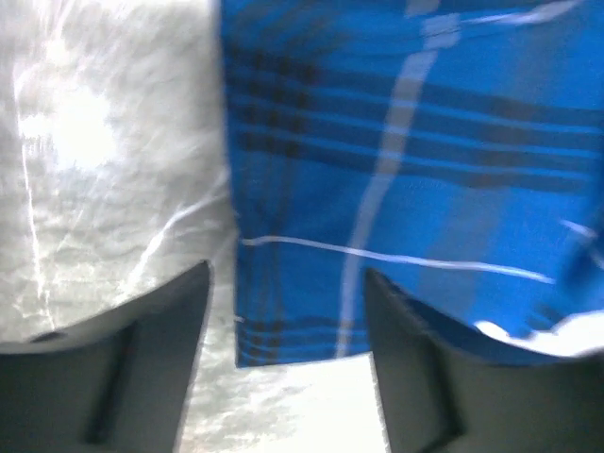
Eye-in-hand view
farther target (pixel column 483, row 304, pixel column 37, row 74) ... Pixel column 483, row 304.
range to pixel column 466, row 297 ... 0.200 m.
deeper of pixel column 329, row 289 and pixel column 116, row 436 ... Pixel column 329, row 289.
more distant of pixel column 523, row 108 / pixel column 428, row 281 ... Pixel column 428, row 281.
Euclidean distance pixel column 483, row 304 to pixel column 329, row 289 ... 0.088 m.
